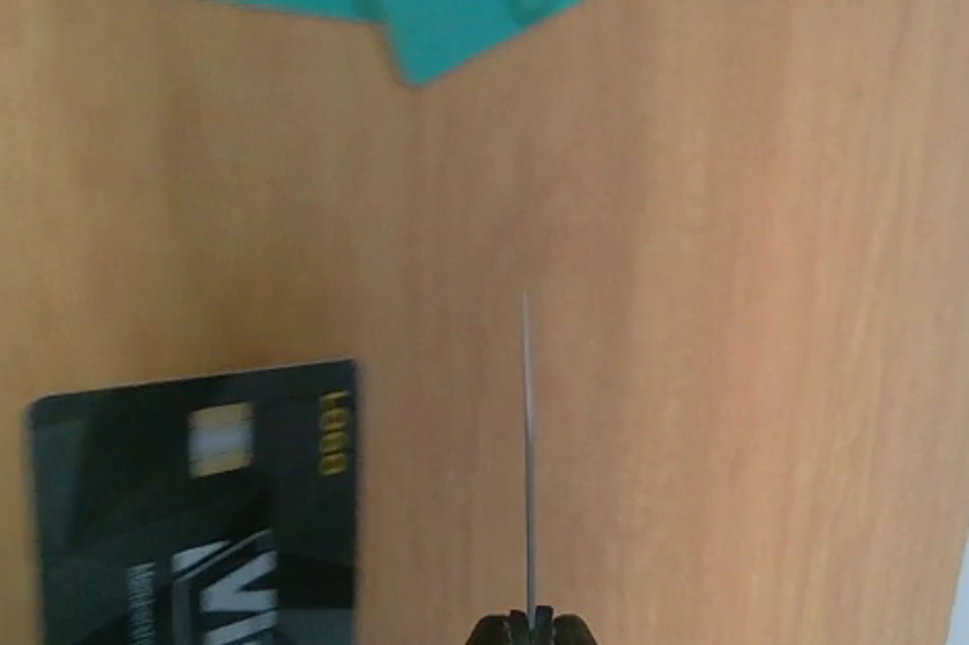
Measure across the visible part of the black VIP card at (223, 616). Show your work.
Physical span ≈ 5.4 cm
Edge pixels: (43, 627), (353, 609)
Span in the image = √((353 - 43)² + (627 - 609)²) = 311 px
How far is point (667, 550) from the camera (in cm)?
23.3
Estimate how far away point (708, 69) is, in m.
0.20
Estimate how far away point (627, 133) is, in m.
0.18
